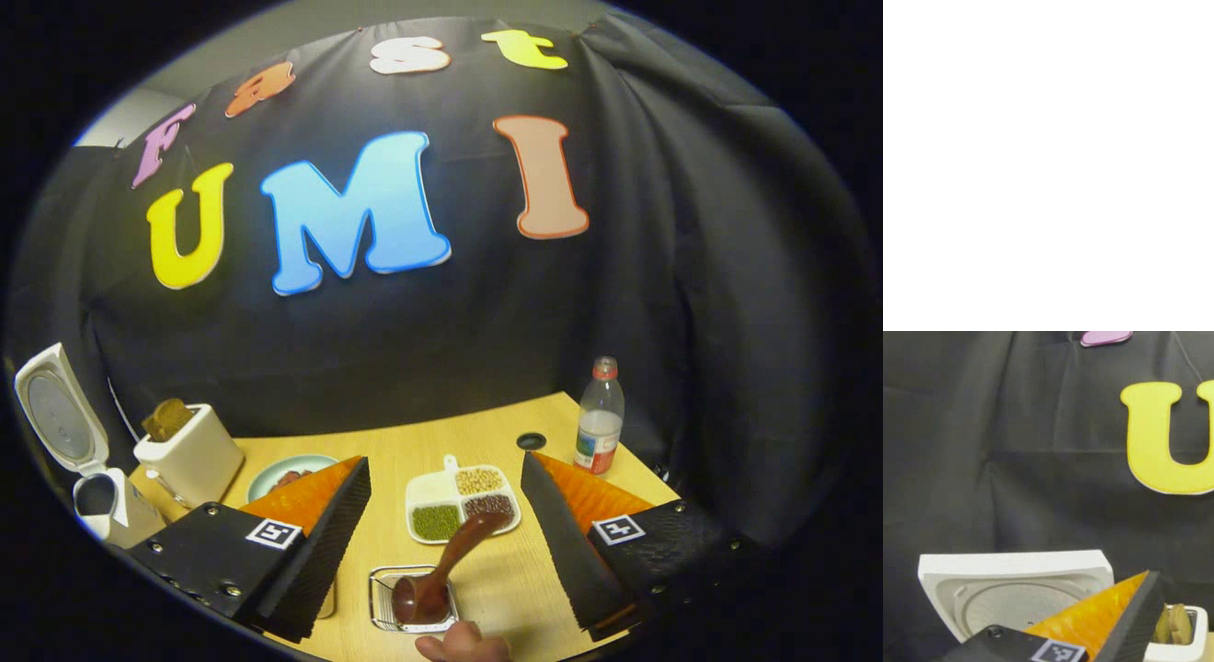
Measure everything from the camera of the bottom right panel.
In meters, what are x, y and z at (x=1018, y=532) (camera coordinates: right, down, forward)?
(-0.114, 0.138, 1.045)

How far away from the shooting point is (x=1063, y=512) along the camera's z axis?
0.92 metres

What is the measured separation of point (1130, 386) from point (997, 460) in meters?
0.54

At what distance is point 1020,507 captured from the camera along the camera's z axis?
101.8 cm

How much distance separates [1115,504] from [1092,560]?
445 millimetres

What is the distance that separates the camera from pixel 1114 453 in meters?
0.79

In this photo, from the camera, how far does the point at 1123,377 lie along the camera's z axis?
0.78 metres

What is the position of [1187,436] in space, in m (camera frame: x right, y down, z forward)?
(0.350, -0.175, 0.685)

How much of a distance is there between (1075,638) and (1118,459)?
722 millimetres

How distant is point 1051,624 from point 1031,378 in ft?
3.29

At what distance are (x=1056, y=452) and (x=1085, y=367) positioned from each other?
310 millimetres

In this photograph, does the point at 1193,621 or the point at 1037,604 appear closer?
the point at 1037,604

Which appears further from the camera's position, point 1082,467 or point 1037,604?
point 1082,467

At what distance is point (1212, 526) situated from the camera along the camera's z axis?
2.156ft

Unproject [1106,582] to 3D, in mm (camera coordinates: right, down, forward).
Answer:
(68, 133, 397)

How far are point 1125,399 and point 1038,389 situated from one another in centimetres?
33.5

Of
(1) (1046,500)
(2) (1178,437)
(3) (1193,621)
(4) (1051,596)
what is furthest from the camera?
(1) (1046,500)

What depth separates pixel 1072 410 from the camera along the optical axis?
2.894 ft

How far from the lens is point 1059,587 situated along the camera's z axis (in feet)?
1.27

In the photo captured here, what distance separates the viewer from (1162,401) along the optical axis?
27.65 inches

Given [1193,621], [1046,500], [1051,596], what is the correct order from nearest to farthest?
1. [1051,596]
2. [1193,621]
3. [1046,500]

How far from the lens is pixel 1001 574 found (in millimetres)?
352

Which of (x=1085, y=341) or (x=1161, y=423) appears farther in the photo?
(x=1085, y=341)
